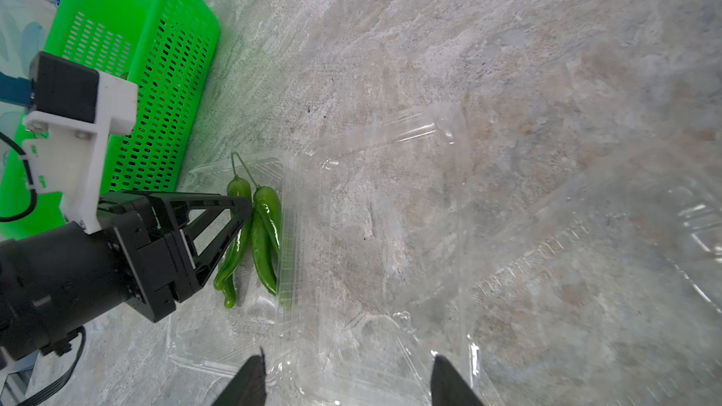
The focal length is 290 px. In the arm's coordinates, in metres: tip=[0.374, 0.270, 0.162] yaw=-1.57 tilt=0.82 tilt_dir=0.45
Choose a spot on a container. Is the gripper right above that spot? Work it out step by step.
Container: pixel (375, 238)
Where the gripper would land: (435, 323)
Offset right in the image ≈ -0.048 m
Offset up in the image ≈ 0.064 m
Image right, in the arm's axes = (cos(yaw), sin(yaw)) = (cos(-1.57), sin(-1.57)) = (0.001, -1.000)
Image up, in the arm's axes = (-sin(yaw), cos(yaw)) = (1.000, 0.001)
Move = offset right · image right + offset up · image up = -0.048 · (0.001, -1.000) + 0.064 · (1.000, 0.001) = (0.064, 0.048) m
New position = tip + move = (0.374, 0.270) + (0.064, 0.048) = (0.438, 0.318) m
Length of the move = √(0.064² + 0.048²) = 0.080 m
Lined up (within 0.02 m)? 0.080 ≥ 0.02, so no
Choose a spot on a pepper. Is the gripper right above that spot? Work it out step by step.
Pepper: pixel (265, 199)
Where the gripper would land: (435, 323)
Offset right in the image ≈ -0.141 m
Offset up in the image ≈ 0.098 m
Image right, in the arm's axes = (cos(yaw), sin(yaw)) = (cos(-1.57), sin(-1.57)) = (0.001, -1.000)
Image up, in the arm's axes = (-sin(yaw), cos(yaw)) = (1.000, 0.001)
Move = offset right · image right + offset up · image up = -0.141 · (0.001, -1.000) + 0.098 · (1.000, 0.001) = (0.098, 0.141) m
New position = tip + move = (0.374, 0.270) + (0.098, 0.141) = (0.472, 0.411) m
Length of the move = √(0.098² + 0.141²) = 0.172 m
Lined up (within 0.02 m)? 0.172 ≥ 0.02, so no
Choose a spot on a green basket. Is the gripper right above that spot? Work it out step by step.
Green basket: pixel (155, 22)
Where the gripper would land: (435, 323)
Offset right in the image ≈ -0.252 m
Offset up in the image ≈ 0.272 m
Image right, in the arm's axes = (cos(yaw), sin(yaw)) = (cos(-1.57), sin(-1.57)) = (0.001, -1.000)
Image up, in the arm's axes = (-sin(yaw), cos(yaw)) = (1.000, 0.001)
Move = offset right · image right + offset up · image up = -0.252 · (0.001, -1.000) + 0.272 · (1.000, 0.001) = (0.272, 0.252) m
New position = tip + move = (0.374, 0.270) + (0.272, 0.252) = (0.646, 0.522) m
Length of the move = √(0.272² + 0.252²) = 0.371 m
Lined up (within 0.02 m)? 0.371 ≥ 0.02, so no
